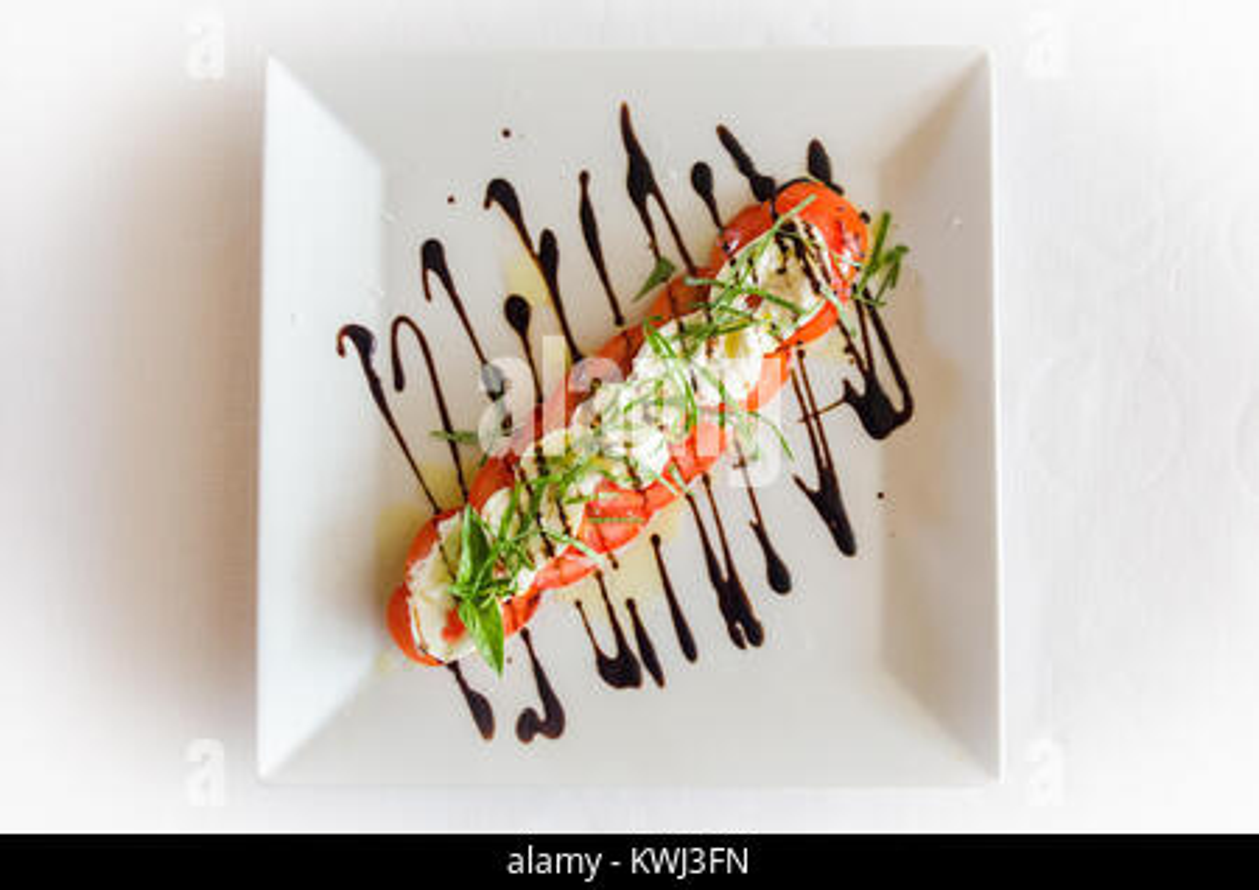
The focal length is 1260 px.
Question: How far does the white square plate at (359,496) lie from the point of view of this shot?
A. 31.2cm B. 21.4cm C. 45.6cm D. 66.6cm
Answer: C. 45.6cm

